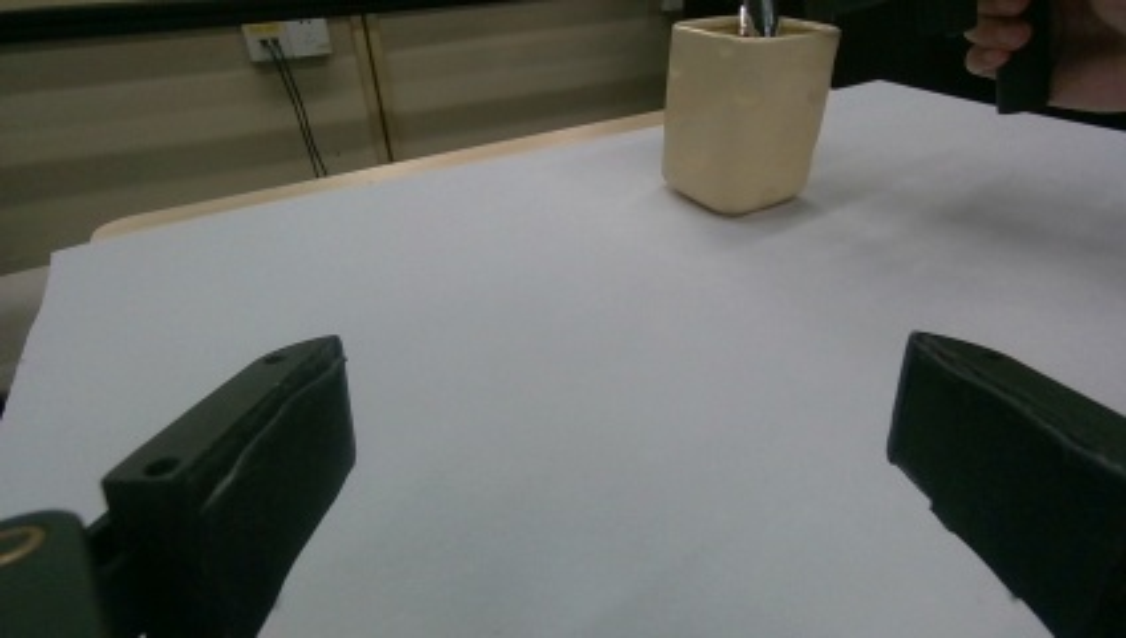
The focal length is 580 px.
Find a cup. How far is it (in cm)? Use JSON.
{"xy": [747, 83], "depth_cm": 32.5}
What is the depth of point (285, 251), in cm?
35.3
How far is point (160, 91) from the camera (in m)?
1.185
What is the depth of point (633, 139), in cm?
50.9
